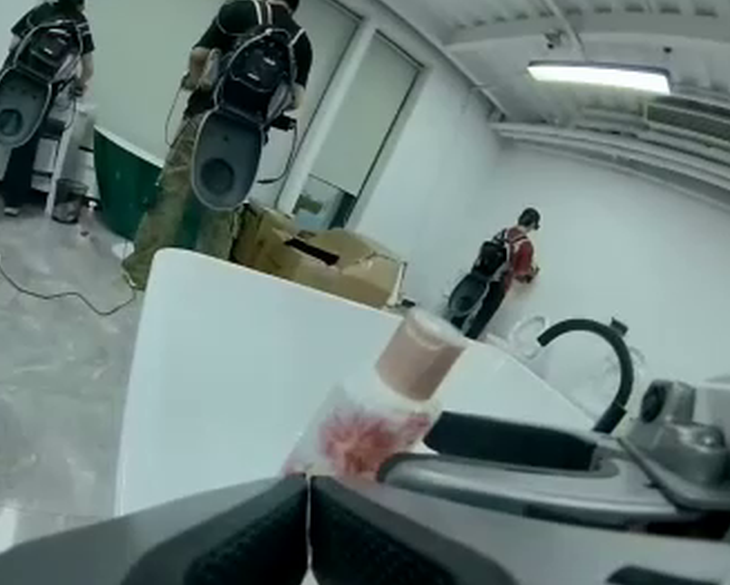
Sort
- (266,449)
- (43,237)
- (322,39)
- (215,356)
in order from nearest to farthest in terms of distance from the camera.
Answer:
(266,449)
(215,356)
(43,237)
(322,39)

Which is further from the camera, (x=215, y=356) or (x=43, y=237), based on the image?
(x=43, y=237)

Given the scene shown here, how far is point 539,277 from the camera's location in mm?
3776

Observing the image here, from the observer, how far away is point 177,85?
2.507 metres

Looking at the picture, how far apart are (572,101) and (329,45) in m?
2.701

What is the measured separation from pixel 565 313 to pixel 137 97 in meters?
4.705

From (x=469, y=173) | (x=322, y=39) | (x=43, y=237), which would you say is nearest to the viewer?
(x=43, y=237)

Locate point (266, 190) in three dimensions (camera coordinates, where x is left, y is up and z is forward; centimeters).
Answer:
(99.7, 107.1, 333.8)

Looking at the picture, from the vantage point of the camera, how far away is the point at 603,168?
11.306 feet

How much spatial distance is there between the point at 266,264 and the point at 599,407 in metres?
3.216

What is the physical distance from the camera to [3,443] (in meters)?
0.532

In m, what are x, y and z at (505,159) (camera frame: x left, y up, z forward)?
(-1.940, 1.802, 4.415)

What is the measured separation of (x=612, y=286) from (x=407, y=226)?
2387mm

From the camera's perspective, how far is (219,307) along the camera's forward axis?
598 mm

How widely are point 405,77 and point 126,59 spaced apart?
113.34 inches

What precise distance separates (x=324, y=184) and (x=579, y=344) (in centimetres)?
318.1

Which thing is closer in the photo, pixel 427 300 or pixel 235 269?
pixel 235 269

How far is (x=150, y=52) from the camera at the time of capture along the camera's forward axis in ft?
7.406

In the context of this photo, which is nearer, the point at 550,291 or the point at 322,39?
the point at 322,39

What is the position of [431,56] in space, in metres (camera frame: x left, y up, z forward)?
(-0.823, 2.651, 3.447)

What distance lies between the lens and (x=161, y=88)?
2442mm

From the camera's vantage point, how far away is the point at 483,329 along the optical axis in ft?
12.343

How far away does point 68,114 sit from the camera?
1675 millimetres
